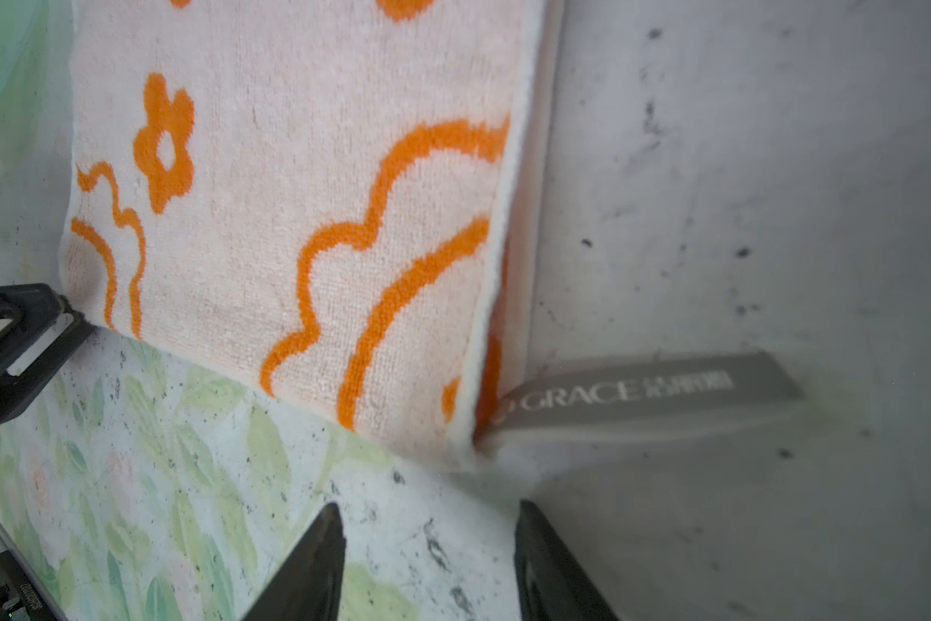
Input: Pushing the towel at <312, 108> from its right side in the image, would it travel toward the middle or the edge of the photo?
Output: The edge.
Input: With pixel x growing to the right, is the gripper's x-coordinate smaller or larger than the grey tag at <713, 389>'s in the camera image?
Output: Smaller.
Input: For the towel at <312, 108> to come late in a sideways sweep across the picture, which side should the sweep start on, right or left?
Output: Right.
